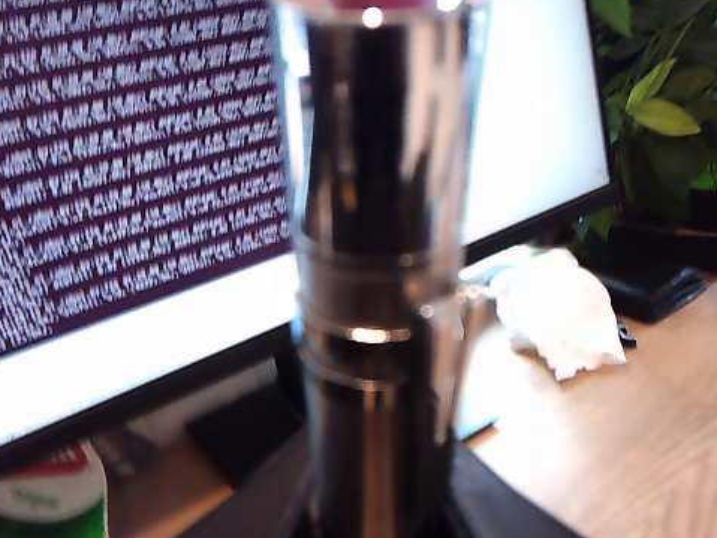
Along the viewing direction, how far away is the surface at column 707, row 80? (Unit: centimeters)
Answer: 58.9 cm
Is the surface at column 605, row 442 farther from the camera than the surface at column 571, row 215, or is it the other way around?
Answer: the surface at column 571, row 215
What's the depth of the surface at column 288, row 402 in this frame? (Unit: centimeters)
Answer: 56.1 cm
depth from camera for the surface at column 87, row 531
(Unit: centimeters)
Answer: 42.5 cm
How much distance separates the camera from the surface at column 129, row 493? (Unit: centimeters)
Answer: 49.8 cm
